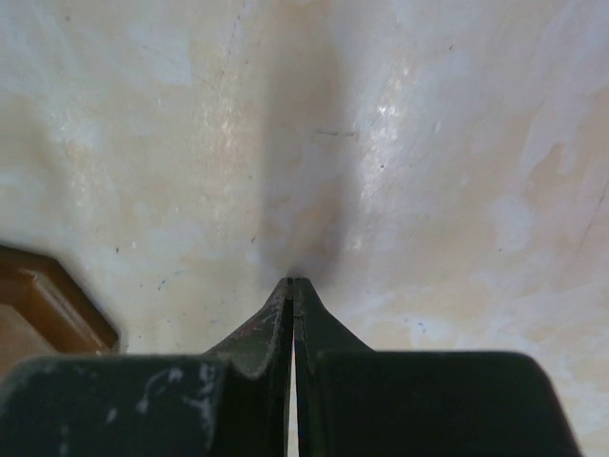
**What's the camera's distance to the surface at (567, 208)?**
~131 millimetres

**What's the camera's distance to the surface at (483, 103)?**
~113 millimetres

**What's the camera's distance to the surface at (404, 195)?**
~129 millimetres

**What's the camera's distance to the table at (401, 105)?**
~113 millimetres

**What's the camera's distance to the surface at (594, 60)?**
~106 millimetres

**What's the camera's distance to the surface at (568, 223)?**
~134 millimetres

